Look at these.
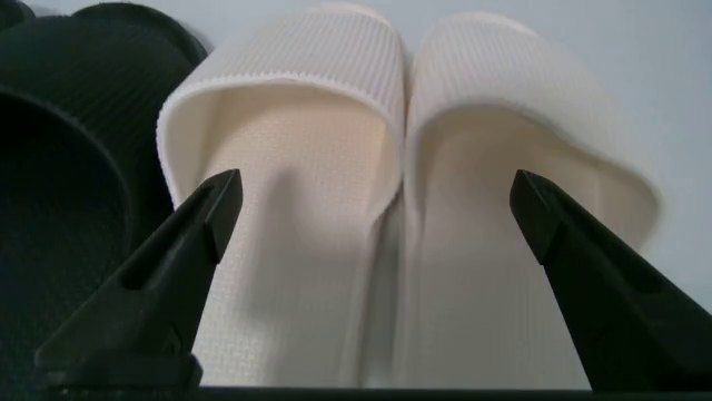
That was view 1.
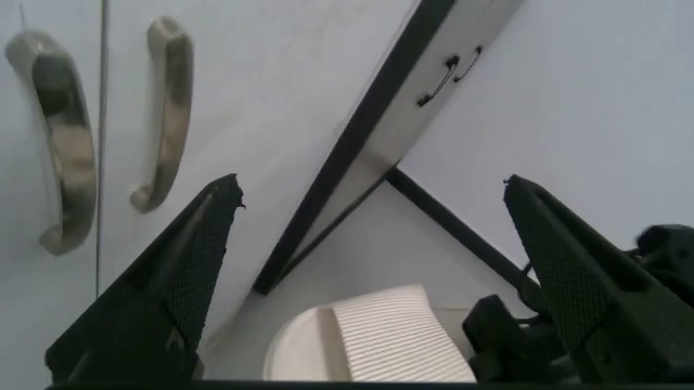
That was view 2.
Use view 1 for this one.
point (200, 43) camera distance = 8.5 inches
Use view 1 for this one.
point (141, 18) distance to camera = 8.0 inches
